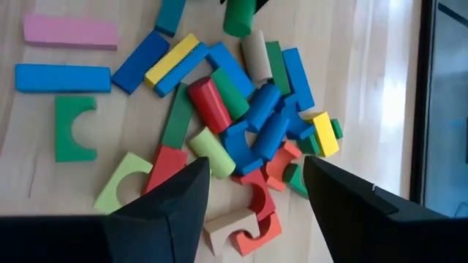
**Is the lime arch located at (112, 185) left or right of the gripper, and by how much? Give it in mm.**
126 to the left

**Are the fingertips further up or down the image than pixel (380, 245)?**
up

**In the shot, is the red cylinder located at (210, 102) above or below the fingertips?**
above

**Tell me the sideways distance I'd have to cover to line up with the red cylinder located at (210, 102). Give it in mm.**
35 to the left

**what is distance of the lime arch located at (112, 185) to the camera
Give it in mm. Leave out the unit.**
226

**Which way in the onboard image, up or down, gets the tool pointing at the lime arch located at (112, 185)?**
down

